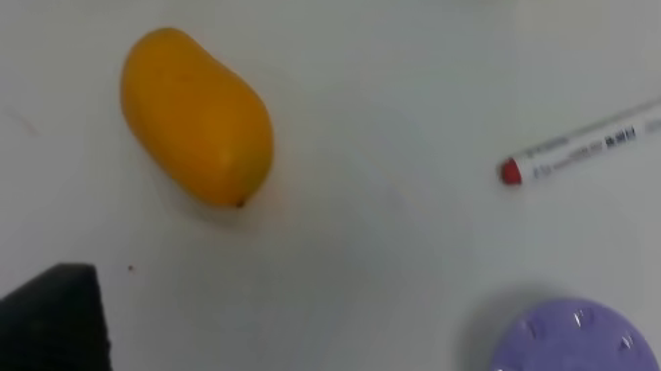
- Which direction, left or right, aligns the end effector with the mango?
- Left
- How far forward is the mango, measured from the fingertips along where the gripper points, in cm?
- ~28.5 cm
